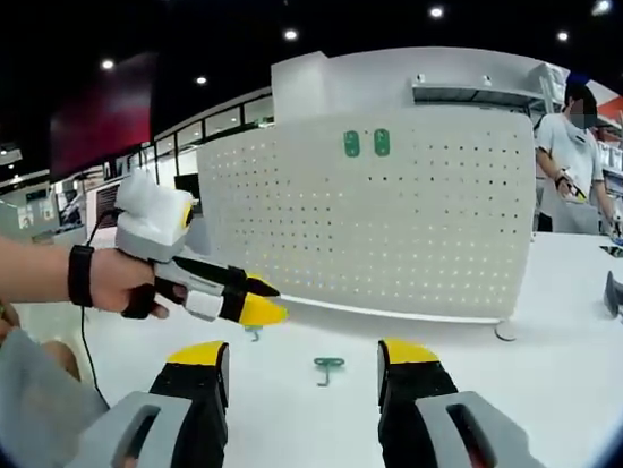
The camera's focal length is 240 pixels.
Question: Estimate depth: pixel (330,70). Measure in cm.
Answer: 249.8

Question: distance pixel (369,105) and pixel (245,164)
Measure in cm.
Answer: 254.3

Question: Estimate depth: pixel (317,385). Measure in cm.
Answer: 28.1

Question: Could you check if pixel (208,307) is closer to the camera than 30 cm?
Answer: Yes

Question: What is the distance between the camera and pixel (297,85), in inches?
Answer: 98.5

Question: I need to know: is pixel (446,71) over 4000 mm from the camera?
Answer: No

